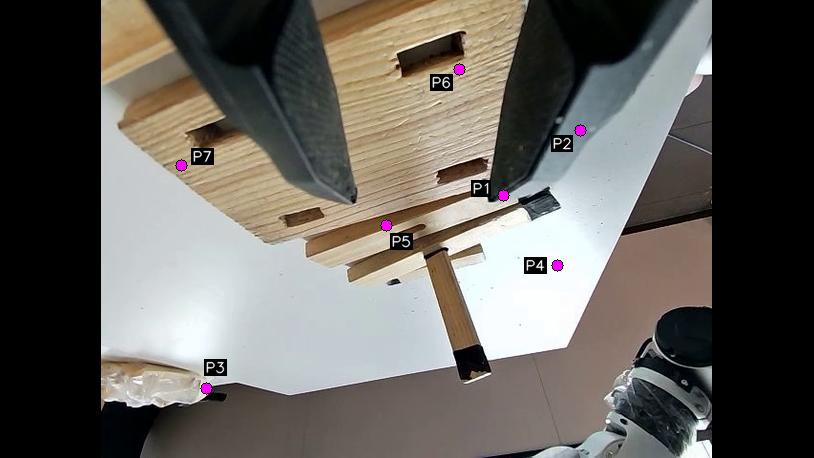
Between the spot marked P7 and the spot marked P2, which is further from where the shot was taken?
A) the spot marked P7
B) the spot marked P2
A) the spot marked P7

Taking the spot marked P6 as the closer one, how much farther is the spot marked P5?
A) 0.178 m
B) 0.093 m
B) 0.093 m

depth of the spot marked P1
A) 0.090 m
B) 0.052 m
A) 0.090 m

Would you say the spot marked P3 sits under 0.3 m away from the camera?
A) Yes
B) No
B) No

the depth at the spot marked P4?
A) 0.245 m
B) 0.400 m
B) 0.400 m

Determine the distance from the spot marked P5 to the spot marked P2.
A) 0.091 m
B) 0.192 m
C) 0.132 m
B) 0.192 m

